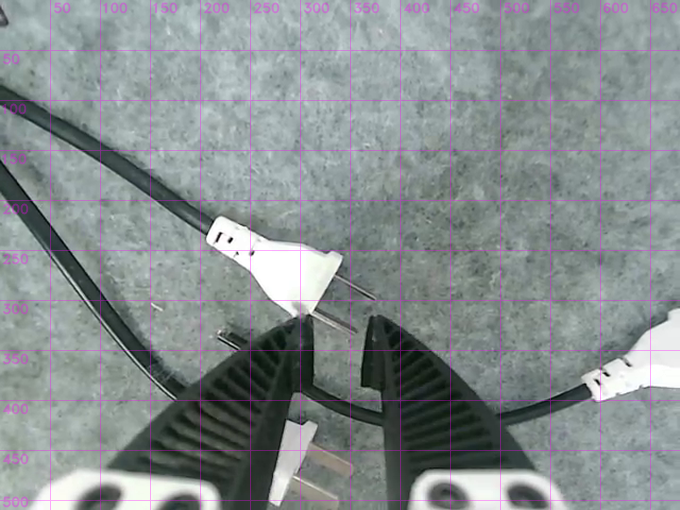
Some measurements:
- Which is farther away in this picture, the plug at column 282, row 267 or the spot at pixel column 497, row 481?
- The plug at column 282, row 267.
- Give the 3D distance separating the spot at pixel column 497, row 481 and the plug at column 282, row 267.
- About 8.4 cm.
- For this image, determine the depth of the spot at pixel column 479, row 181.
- About 15.4 cm.
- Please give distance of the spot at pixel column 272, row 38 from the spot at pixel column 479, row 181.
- About 7.8 cm.
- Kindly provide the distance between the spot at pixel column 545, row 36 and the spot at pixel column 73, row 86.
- About 14.4 cm.
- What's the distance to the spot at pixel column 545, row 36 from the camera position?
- About 14.9 cm.
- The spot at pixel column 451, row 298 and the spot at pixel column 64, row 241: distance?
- About 12.4 cm.
